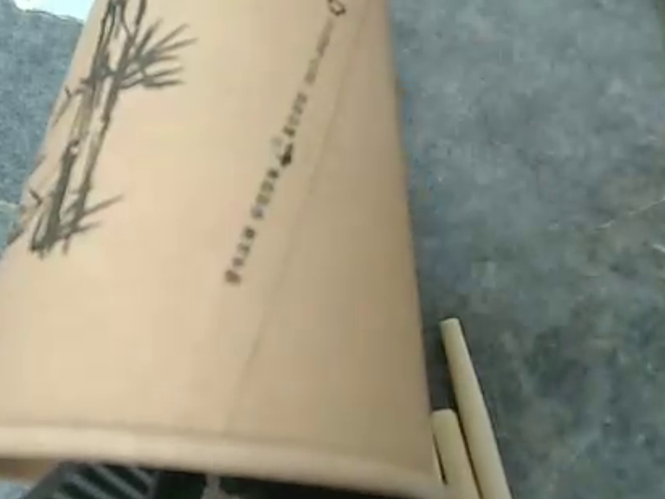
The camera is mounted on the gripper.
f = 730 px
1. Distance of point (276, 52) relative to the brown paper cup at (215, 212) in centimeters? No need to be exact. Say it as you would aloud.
three centimetres
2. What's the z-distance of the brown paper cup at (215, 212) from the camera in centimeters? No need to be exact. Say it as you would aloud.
nine centimetres
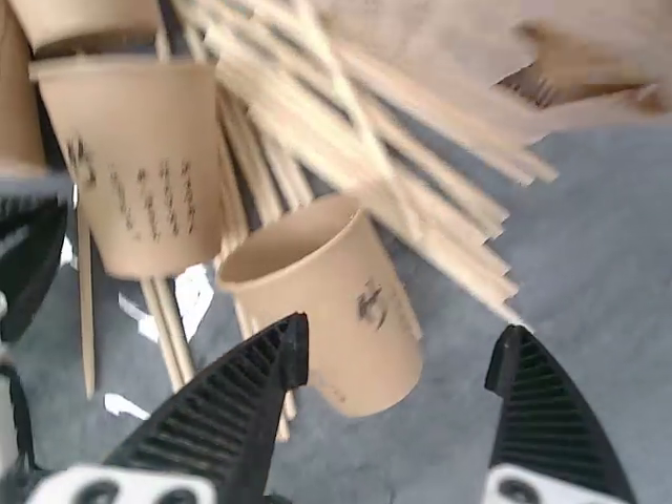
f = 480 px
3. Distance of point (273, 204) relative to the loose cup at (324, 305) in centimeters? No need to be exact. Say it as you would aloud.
nine centimetres
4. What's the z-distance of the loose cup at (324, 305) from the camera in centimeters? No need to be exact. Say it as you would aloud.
eighteen centimetres
